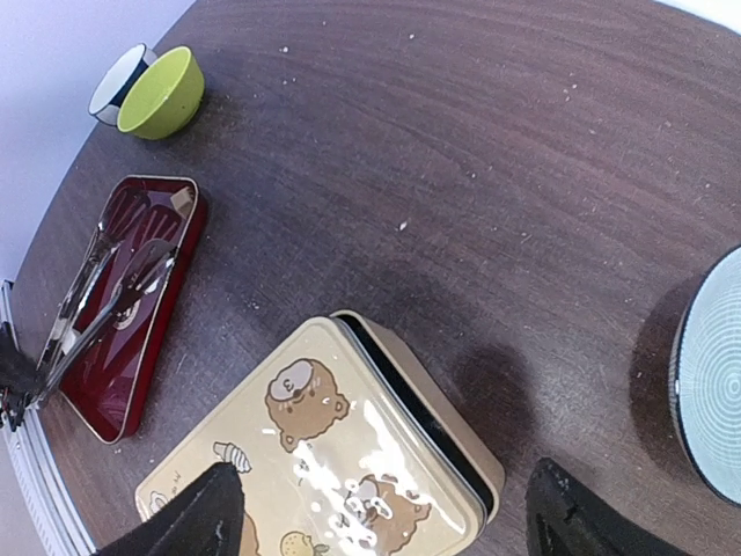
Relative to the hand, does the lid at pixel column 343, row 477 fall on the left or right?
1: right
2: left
2
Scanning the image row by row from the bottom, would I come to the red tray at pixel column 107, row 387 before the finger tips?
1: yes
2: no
2
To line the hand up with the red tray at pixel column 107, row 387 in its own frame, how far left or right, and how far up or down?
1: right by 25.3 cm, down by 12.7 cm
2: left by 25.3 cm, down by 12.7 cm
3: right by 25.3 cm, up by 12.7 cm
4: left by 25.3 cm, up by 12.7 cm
2
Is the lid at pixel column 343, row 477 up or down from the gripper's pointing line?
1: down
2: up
1
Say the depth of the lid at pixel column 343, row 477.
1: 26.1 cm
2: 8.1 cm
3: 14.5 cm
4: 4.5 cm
3
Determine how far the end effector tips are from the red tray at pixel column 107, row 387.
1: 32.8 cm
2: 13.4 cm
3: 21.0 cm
1
